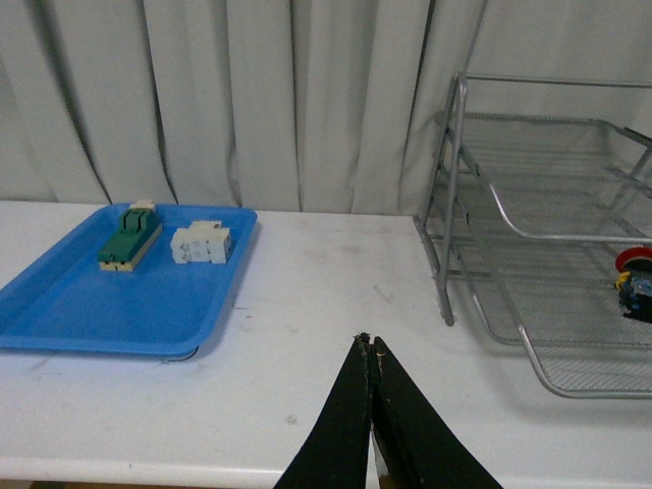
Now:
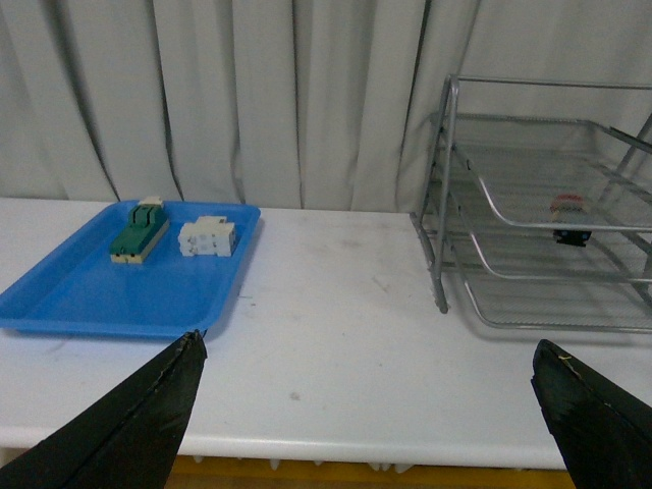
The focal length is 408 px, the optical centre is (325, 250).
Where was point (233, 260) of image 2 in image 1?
[228, 267]
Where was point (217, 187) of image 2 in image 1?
[212, 190]
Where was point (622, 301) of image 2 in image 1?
hidden
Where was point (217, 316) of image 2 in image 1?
[209, 331]
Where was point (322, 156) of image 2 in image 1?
[321, 157]
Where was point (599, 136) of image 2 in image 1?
[613, 136]
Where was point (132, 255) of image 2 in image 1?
[122, 262]
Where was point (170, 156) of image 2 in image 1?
[163, 157]
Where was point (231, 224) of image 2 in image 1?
[226, 229]
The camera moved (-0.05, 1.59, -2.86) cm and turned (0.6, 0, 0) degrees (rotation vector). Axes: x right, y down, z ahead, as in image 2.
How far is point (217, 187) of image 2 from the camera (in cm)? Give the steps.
In image 1: (212, 190)
Lens distortion: small
Without the rotation = (212, 190) rotated by (-0.6, 0, 0) degrees = (212, 194)
Disparity in y = 194 - 187 = 7 px, too small to triangulate
Depth ≈ 73.7 cm
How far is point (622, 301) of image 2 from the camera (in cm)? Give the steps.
In image 1: hidden, so can't triangulate
Depth ≈ 54.6 cm
